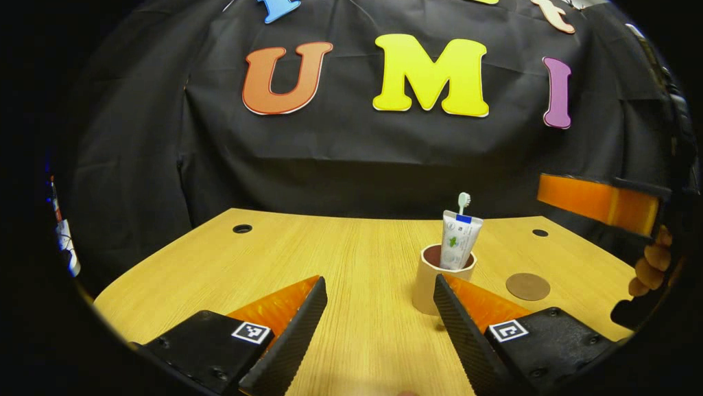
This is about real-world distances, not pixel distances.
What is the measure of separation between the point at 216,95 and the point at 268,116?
0.24m

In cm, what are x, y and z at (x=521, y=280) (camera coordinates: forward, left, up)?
(27.5, -29.2, -17.3)

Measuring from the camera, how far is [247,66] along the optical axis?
542 mm

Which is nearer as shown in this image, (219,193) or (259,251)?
(259,251)

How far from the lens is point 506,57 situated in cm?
42.9

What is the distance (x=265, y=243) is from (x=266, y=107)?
44.1 cm

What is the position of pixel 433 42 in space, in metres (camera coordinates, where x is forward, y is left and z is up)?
(0.467, -0.224, 0.531)

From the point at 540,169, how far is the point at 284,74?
889 millimetres

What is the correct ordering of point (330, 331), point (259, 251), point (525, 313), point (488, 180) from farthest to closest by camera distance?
1. point (488, 180)
2. point (259, 251)
3. point (330, 331)
4. point (525, 313)

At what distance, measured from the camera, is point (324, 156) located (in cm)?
59.9

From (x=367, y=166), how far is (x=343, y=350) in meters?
0.50

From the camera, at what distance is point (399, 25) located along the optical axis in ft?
1.53

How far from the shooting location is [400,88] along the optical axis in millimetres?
530

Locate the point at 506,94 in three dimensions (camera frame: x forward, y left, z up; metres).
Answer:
(0.470, -0.458, 0.359)

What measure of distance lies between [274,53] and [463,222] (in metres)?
0.75

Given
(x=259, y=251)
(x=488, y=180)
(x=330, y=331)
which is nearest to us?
(x=330, y=331)

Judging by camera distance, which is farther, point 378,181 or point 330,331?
point 378,181

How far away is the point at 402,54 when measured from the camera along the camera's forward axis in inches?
19.57

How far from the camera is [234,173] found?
64.0cm

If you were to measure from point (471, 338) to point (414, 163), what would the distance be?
1.801 ft

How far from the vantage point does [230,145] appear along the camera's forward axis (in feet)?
1.99

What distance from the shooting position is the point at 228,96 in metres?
0.56
